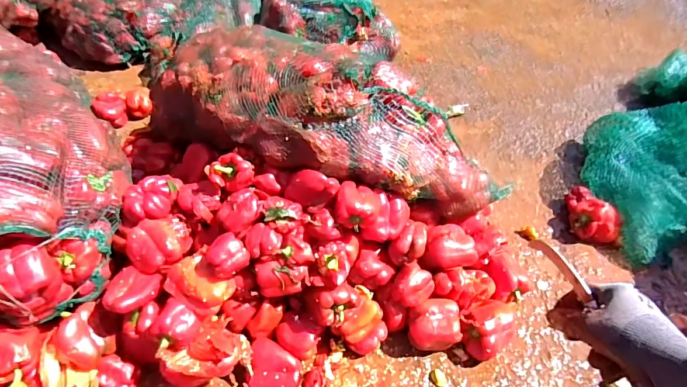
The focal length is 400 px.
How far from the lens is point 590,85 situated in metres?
1.33

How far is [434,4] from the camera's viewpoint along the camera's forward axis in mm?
1856

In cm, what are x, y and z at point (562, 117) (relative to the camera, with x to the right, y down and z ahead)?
(67.5, -23.5, 122.8)

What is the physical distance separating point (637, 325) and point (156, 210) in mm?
717

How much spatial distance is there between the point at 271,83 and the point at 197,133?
229 millimetres

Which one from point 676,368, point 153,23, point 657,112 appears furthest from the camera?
point 153,23

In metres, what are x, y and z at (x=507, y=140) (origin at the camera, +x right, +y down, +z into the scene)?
(0.483, -0.157, 1.169)

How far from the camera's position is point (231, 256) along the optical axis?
65.3cm

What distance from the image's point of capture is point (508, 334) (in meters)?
0.72

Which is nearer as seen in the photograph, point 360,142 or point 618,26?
point 360,142

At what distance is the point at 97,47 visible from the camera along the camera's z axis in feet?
5.09

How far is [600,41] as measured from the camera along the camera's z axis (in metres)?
1.56

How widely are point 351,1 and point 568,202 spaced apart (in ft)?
2.72

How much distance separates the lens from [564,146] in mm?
1131

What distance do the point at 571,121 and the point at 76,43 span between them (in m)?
1.82

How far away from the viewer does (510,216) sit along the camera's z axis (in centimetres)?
97.9

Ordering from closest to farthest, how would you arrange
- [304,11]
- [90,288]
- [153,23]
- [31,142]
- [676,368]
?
[676,368] → [31,142] → [90,288] → [304,11] → [153,23]

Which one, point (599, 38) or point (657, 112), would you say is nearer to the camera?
point (657, 112)

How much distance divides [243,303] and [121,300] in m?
0.20

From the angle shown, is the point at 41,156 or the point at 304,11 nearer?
the point at 41,156

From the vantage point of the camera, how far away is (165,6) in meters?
1.60

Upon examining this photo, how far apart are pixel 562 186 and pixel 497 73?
1.879 feet

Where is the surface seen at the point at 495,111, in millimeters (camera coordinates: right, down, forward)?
(477, -257, 1247)
